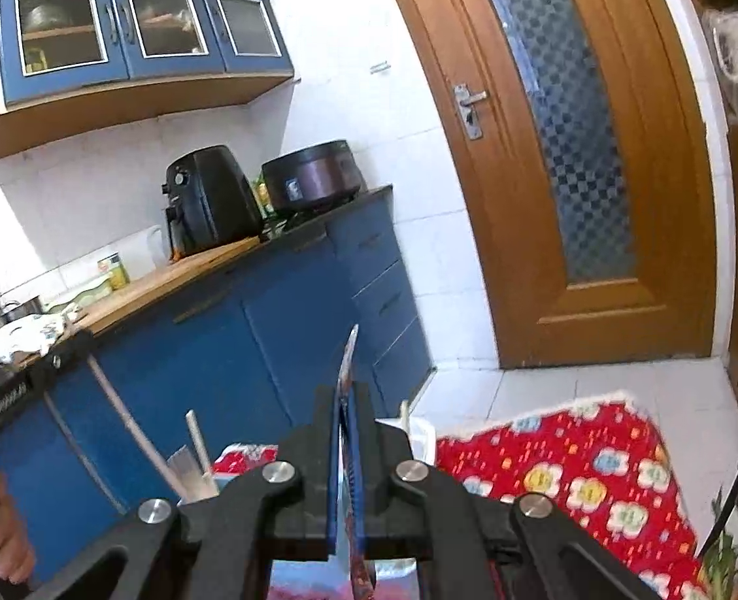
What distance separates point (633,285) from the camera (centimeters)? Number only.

113.4

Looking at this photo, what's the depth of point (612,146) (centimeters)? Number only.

99.7

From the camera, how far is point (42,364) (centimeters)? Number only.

16.4

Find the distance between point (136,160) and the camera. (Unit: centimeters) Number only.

112.1

